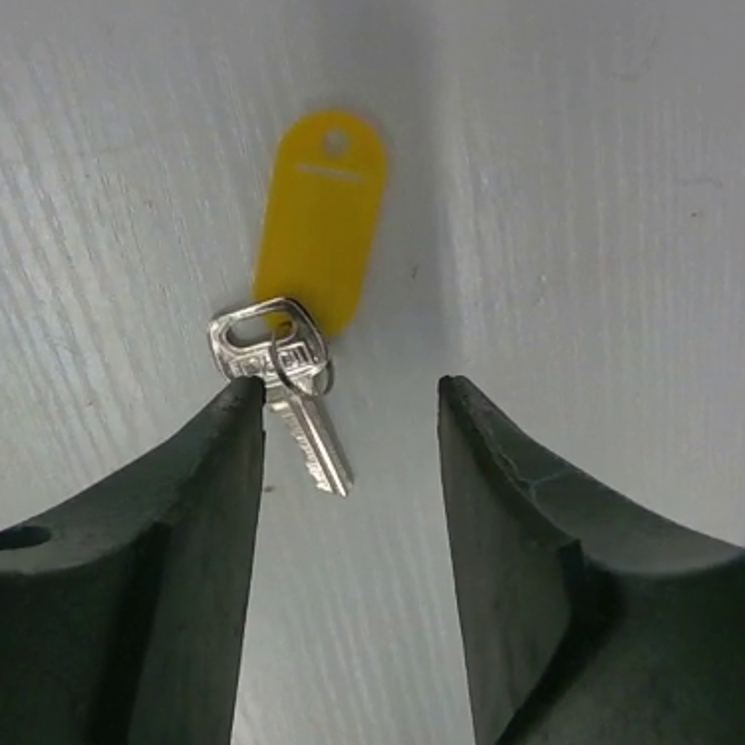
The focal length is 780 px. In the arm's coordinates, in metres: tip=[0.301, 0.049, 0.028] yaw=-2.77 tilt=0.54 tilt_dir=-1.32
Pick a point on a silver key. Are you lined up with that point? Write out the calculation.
Silver key: pixel (293, 364)
Spot straight below the gripper: (345, 346)
Gap right in the image: about -0.012 m
Gap up in the image: about -0.004 m
Image right, in the arm's axes = (cos(yaw), sin(yaw)) = (cos(-2.77), sin(-2.77)) = (-0.932, -0.363)
Image up, in the arm's axes = (-sin(yaw), cos(yaw)) = (0.363, -0.932)
Move = gap right * image right + gap up * image up = -0.012 * (-0.932, -0.363) + (-0.004) * (0.363, -0.932) = (0.010, 0.008) m
Goal = tip + move = (0.301, 0.049) + (0.010, 0.008) = (0.311, 0.057) m
Distance to move = sqrt(0.010^2 + 0.008^2) = 0.013 m
Lined up (within 0.02 m)? 0.013 < 0.02, so yes
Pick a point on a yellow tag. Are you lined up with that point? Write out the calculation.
Yellow tag: pixel (328, 169)
Spot straight below the gripper: (345, 346)
Gap right in the image: about -0.003 m
Gap up in the image: about 0.039 m
Image right, in the arm's axes = (cos(yaw), sin(yaw)) = (cos(-2.77), sin(-2.77)) = (-0.932, -0.363)
Image up, in the arm's axes = (-sin(yaw), cos(yaw)) = (0.363, -0.932)
Move = gap right * image right + gap up * image up = -0.003 * (-0.932, -0.363) + 0.039 * (0.363, -0.932) = (0.017, -0.035) m
Goal = tip + move = (0.301, 0.049) + (0.017, -0.035) = (0.318, 0.014) m
Distance to move = sqrt(0.017^2 + (-0.035)^2) = 0.039 m
Lined up (within 0.02 m)? 0.039 >= 0.02, so no
